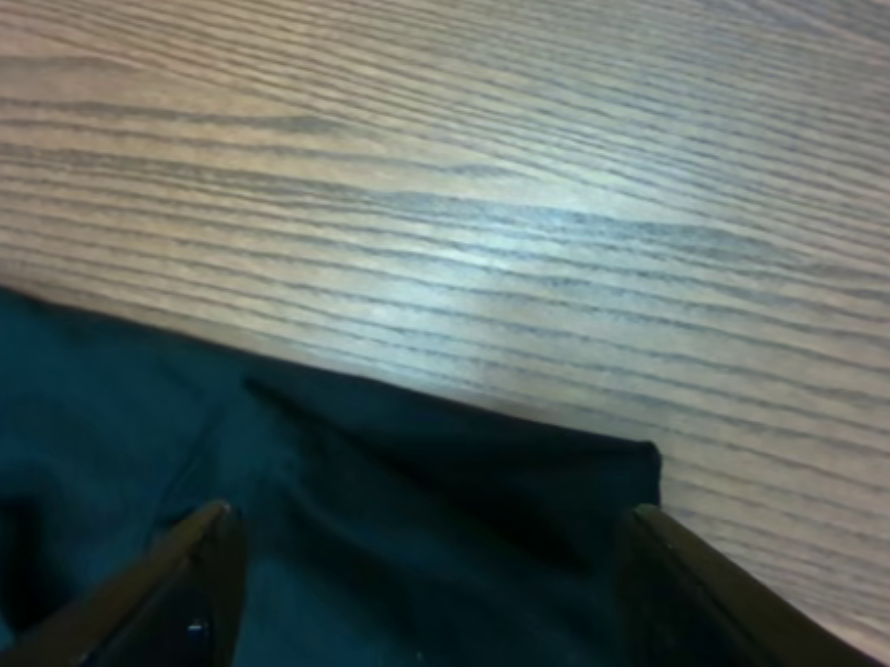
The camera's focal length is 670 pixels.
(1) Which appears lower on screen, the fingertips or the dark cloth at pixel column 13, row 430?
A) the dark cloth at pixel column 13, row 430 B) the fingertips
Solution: B
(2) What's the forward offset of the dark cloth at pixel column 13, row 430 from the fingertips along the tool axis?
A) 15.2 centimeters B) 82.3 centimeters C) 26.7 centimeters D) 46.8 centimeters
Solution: A
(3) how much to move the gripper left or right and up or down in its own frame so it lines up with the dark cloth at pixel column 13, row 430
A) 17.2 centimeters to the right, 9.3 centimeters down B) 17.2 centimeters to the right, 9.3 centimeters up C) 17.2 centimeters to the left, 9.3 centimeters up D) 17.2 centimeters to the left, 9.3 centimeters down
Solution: D
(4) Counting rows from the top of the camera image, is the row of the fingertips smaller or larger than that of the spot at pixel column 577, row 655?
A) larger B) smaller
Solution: B
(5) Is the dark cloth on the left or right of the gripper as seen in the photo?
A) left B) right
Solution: A
